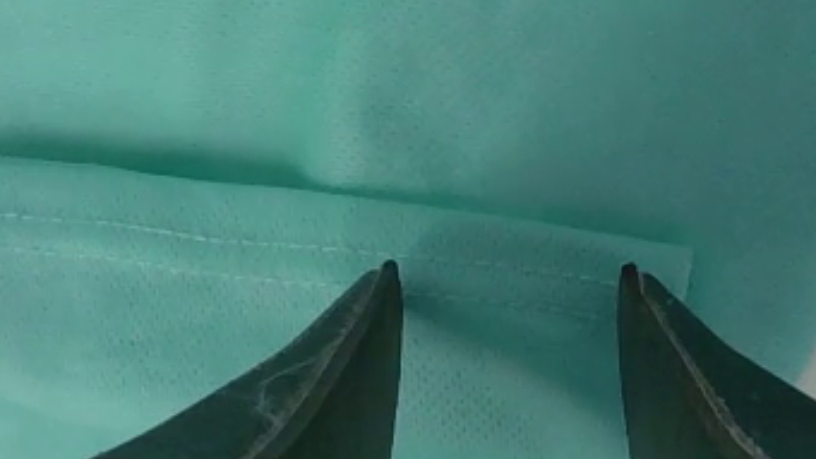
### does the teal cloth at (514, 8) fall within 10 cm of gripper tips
Yes.

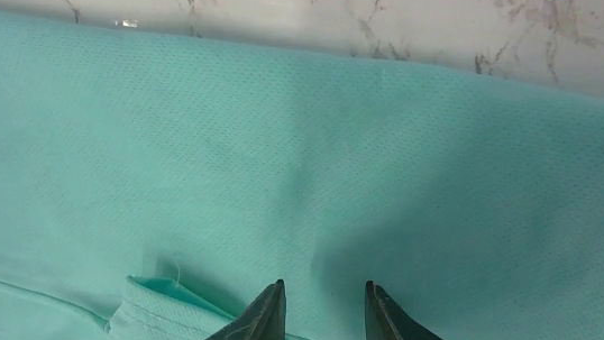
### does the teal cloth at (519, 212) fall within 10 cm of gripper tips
Yes.

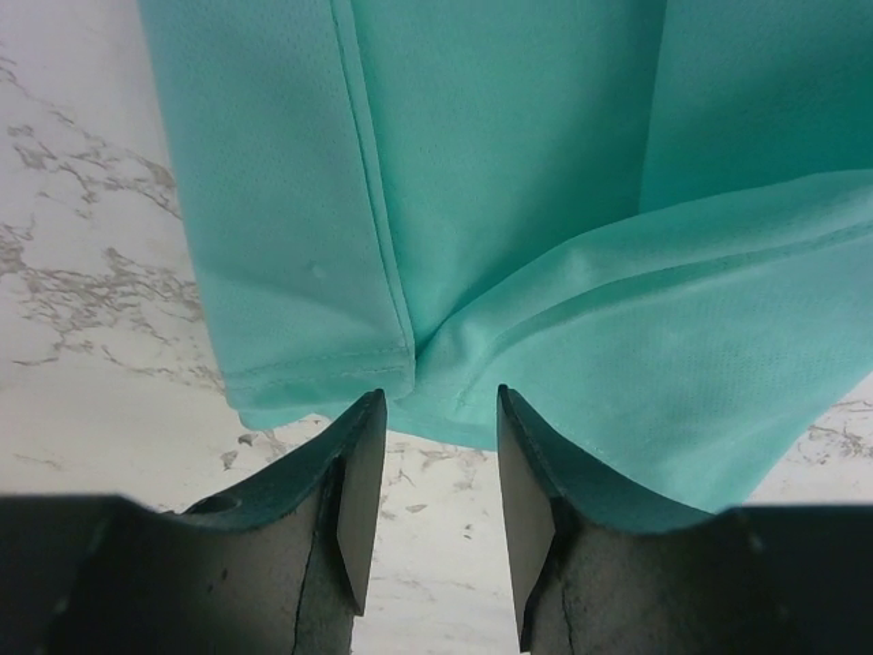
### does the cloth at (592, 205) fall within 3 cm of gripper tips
No.

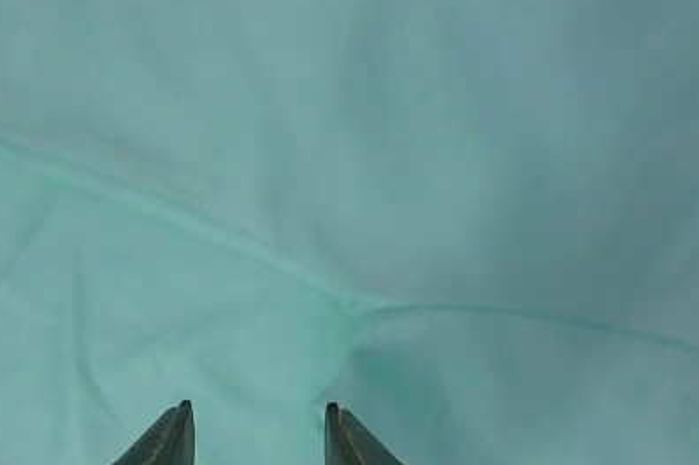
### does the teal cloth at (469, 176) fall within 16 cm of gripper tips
Yes.

